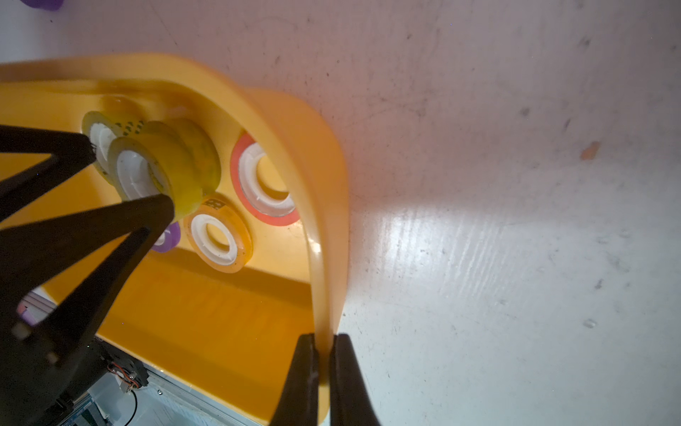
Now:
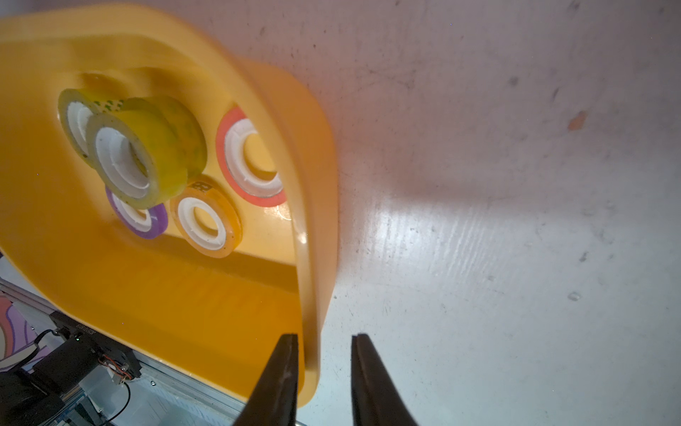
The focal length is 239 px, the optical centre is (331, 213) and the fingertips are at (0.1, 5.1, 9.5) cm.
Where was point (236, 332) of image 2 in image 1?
[245, 348]
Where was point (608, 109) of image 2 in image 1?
[622, 140]
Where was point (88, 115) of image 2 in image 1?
[109, 136]
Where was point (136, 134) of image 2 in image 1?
[155, 156]
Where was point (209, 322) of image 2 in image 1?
[218, 337]
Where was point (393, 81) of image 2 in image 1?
[404, 109]
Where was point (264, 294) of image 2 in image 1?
[274, 309]
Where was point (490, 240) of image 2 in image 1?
[502, 264]
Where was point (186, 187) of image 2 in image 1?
[200, 204]
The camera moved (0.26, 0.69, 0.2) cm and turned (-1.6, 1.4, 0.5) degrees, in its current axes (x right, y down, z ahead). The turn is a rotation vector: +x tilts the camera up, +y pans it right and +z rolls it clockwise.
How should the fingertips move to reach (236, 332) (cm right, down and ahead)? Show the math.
In image 1: (245, 348)
Lens distortion: small
Without the rotation = (245, 348) rotated by (1.6, -1.4, -0.5) degrees = (241, 341)
Disparity in y = 341 - 332 = 9 px, too small to triangulate
Estimated depth ≈ 16.1 cm
Right of the camera ≈ -6.4 cm
Down from the camera ≈ 7.5 cm
From the fingertips = (right, down, depth) - fingertips = (-6.4, 7.5, 16.1) - (0.1, 5.1, 9.5) = (-6.5, 2.4, 6.6) cm
Between the fingers? no
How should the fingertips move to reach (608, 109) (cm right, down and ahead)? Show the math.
In image 1: (622, 140)
Lens distortion: small
Without the rotation = (622, 140) rotated by (1.6, -1.4, -0.5) degrees = (610, 132)
Disparity in y = 132 - 109 = 23 px
Pixels from centre = 132 - 213 = -81 px
Depth = (focal length × move down - pixels from centre × move ahead) / disparity = (239 × 0.69 - (-81) × 0.2) / 23 = (164.91 - (-16.2)) / 23 = 181.11 / 23 = 7.9 cm
Right of the camera ≈ 9.2 cm
Down from the camera ≈ -3.2 cm
From the fingertips = (right, down, depth) - fingertips = (9.2, -3.2, 7.9) - (0.1, 5.1, 9.5) = (9.1, -8.3, -1.6) cm
Between the fingers? no
